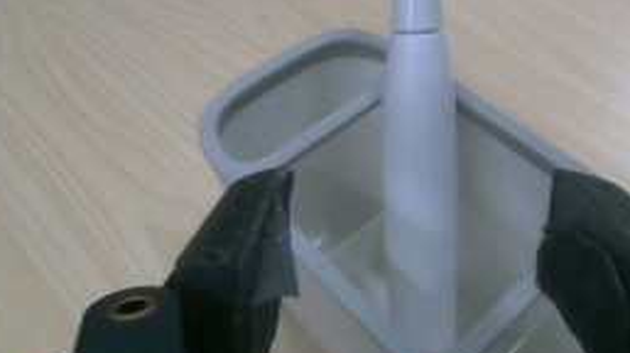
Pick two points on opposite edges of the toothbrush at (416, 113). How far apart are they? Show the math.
Actual span ≈ 2.2 cm
Edge pixels: (383, 113), (454, 113)
Apparent span = 454 - 383 = 71 px
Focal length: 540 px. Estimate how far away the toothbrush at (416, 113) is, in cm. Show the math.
Distance = focal length · actual span / apparent span = 540 · 2.2 / 71 = 16.7 cm
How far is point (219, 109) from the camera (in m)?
0.17
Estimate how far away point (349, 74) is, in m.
0.20
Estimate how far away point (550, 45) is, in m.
0.35
